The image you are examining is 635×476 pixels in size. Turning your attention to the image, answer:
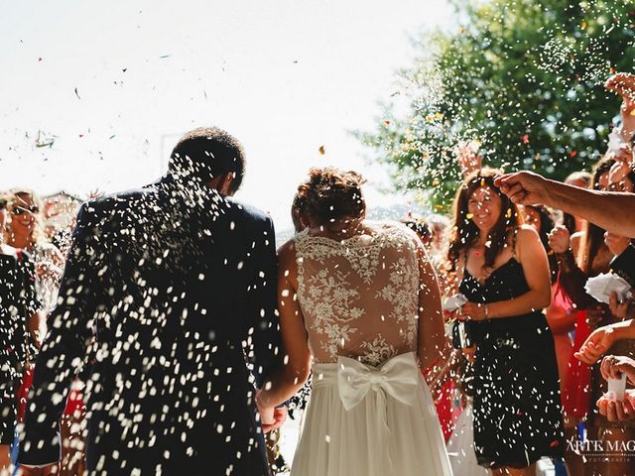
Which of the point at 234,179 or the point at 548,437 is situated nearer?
the point at 234,179

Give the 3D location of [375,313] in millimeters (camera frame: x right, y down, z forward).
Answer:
(238, 311, 3070)

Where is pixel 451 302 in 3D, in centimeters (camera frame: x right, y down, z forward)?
(77, 37, 429)

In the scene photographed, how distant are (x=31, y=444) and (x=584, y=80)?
49.7 ft

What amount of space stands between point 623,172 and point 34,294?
355 cm

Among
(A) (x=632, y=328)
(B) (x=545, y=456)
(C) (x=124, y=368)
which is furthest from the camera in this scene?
(B) (x=545, y=456)

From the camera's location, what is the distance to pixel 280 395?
2975 millimetres

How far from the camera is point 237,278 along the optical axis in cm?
268

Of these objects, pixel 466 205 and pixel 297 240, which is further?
pixel 466 205

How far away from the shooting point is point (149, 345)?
244 centimetres

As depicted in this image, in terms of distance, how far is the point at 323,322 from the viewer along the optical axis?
3082 mm

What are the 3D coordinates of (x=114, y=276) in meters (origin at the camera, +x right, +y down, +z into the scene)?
(-0.66, 0.12, 2.44)

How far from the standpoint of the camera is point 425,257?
3.23 meters

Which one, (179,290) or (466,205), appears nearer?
(179,290)

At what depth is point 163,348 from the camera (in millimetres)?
2465

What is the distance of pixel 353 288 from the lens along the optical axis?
10.1ft

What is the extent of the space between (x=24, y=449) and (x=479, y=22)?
647 inches

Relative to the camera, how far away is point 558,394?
4.17 m

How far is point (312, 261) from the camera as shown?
10.1 feet

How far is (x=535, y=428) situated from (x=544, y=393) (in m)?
0.20

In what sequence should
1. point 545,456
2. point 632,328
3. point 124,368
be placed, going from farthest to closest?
point 545,456 → point 632,328 → point 124,368

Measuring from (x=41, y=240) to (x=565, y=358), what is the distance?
3583 mm

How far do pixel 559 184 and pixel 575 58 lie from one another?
14305mm
